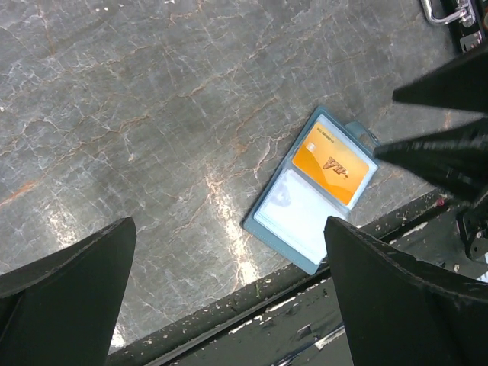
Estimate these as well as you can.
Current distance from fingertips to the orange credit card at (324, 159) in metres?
0.23 m
